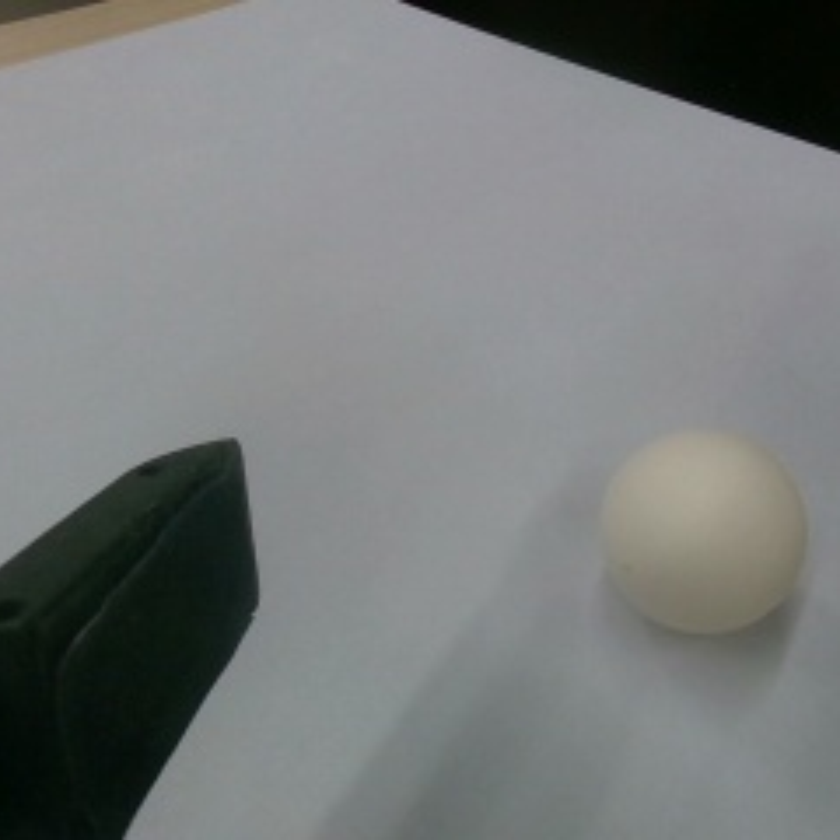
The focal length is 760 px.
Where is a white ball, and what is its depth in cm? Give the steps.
Location: (701, 512)
Edges: (603, 532), (803, 532)
Apparent size = 803 - 603 = 200 px
Actual size ≈ 3.7 cm
Distance from the camera = focal length * actual size / apparent size = 760 * 3.7 / 200 = 14.1 cm
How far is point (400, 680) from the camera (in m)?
0.146
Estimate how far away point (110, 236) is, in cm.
23.4
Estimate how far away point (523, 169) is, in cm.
28.5
